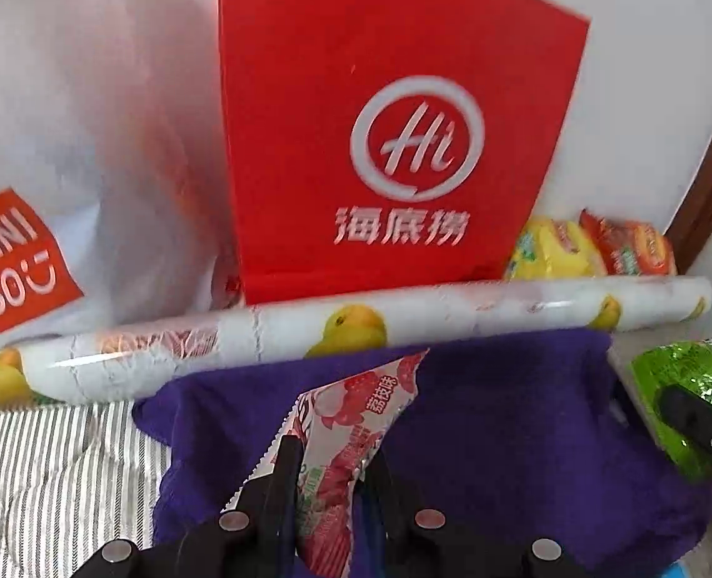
distance from camera to the red-and-white snack packet at 344,465?
(1) 3.5 inches
(2) 1.7 inches
Answer: (1) 3.5 inches
Quick one: depth of the purple cloth at 511,447?
(1) 9.3 inches
(2) 6.2 inches
Answer: (1) 9.3 inches
the camera and the spot at 547,390 less than 5 inches apart?
(1) No
(2) Yes
Answer: (1) No
dist the purple cloth at 511,447 to the spot at 77,200?
(1) 6.8 inches
(2) 21.7 inches
(3) 39.0 inches
(4) 12.1 inches
Answer: (4) 12.1 inches
Say whether the spot at 182,443 sits closer to the lens than the spot at 105,423 does.
(1) Yes
(2) No
Answer: (1) Yes
